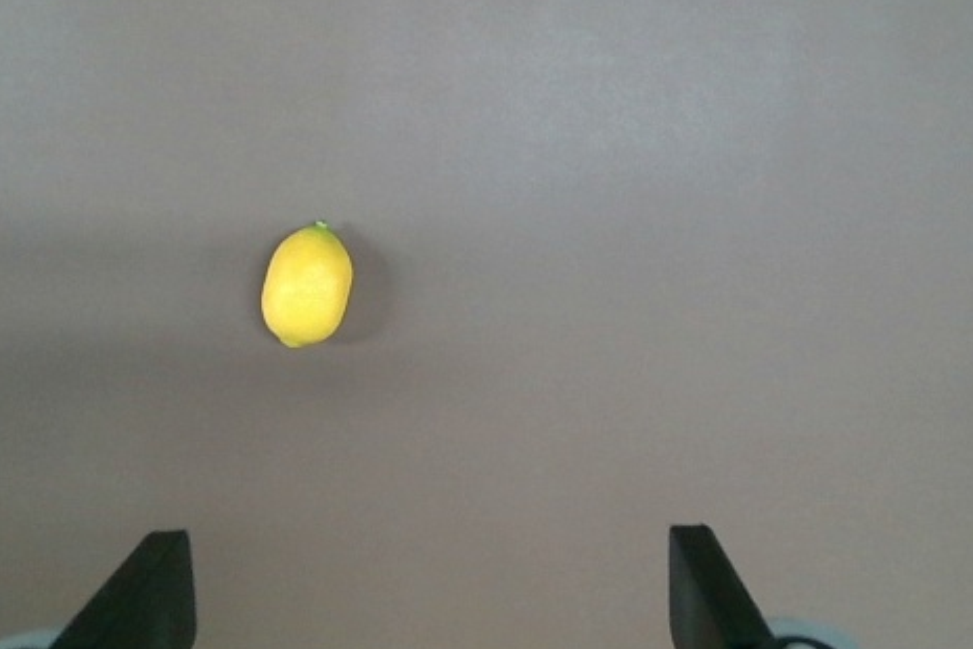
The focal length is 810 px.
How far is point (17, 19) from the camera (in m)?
0.594
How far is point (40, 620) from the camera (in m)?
0.655
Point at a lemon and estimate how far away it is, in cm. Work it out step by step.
Location: (306, 287)
Edge pixels: (292, 347), (323, 223)
Size in the image = √((323 - 292)² + (347 - 223)²) = 128 px
Actual size ≈ 9.3 cm
Distance = focal length · actual size / size in the image = 810 · 9.3 / 128 = 58.9 cm
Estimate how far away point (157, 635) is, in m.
0.133
